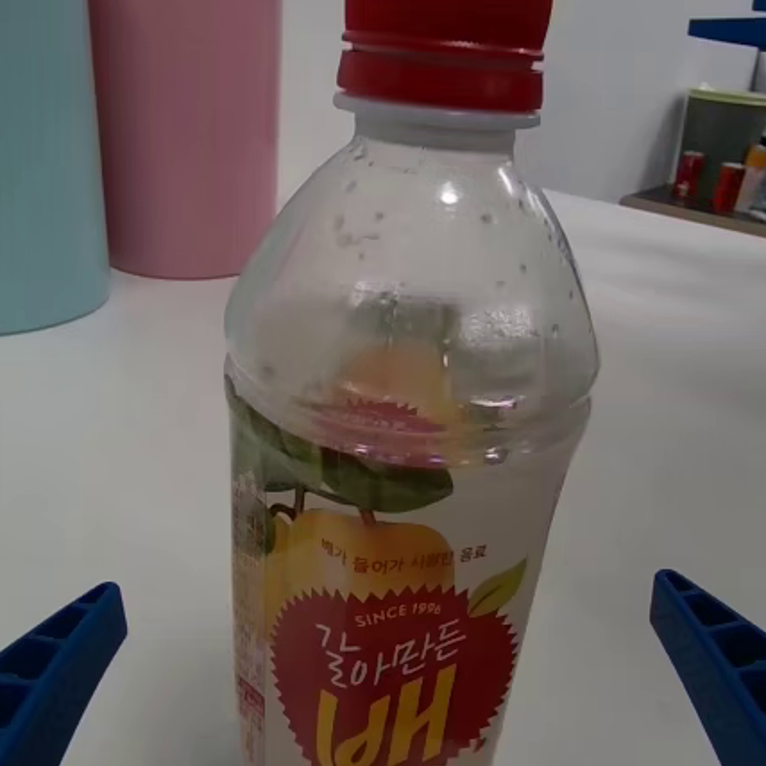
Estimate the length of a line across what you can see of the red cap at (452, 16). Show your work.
Actual size ≈ 2.9 cm
Edges: (346, 5), (546, 26)
Size in pixels = sqrt((546 - 346)^2 + (26 - 5)^2) = 201 px
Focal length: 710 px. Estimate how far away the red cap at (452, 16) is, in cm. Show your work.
Distance from the camera = focal length * actual size / size in pixels = 710 * 2.9 / 201 = 10.2 cm
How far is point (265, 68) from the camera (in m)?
0.528
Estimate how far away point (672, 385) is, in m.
0.456
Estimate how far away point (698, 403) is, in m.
0.435
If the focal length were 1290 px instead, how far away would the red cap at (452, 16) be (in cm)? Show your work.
Distance from the camera = focal length * actual size / size in pixels = 1290 * 2.9 / 201 = 18.6 cm
